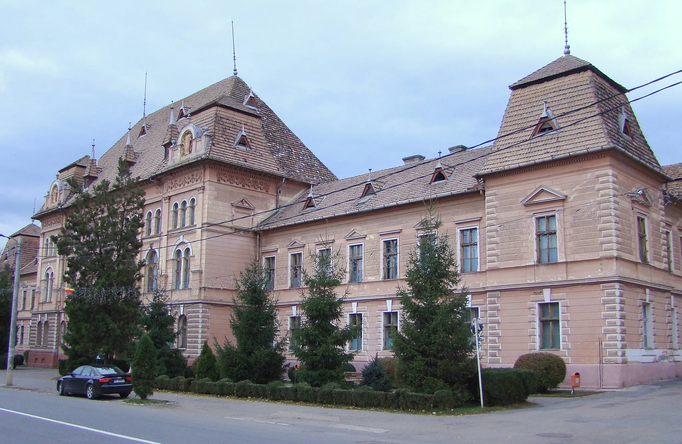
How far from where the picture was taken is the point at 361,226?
1442 inches

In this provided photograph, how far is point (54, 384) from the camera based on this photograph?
112ft

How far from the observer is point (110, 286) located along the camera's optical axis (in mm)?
34594

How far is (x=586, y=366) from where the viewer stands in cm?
2495

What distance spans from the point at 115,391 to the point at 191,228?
1682cm

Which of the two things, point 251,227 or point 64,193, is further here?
point 64,193

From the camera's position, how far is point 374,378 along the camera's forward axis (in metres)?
24.9

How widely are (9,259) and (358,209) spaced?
5563 cm

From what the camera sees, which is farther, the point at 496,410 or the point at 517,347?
the point at 517,347

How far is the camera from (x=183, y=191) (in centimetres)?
4203

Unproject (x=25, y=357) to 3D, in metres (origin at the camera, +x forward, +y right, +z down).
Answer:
(58.69, -30.07, 12.90)

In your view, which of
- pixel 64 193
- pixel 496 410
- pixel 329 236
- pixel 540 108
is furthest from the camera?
pixel 64 193

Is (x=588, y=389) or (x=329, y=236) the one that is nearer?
(x=588, y=389)

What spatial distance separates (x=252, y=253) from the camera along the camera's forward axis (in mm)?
42281

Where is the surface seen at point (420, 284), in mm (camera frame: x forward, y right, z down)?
(21375, 2748, 2187)

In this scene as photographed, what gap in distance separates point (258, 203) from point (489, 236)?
62.1ft

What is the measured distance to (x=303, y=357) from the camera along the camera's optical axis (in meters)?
24.5

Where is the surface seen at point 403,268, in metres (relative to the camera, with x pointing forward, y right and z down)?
(34.19, 3.47, 2.59)

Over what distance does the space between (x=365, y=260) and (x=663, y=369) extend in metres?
16.2

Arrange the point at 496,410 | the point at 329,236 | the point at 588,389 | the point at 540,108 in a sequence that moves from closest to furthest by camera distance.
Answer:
1. the point at 496,410
2. the point at 588,389
3. the point at 540,108
4. the point at 329,236

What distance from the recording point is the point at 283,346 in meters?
27.1

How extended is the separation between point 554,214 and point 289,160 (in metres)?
23.7

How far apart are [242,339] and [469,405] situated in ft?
34.5
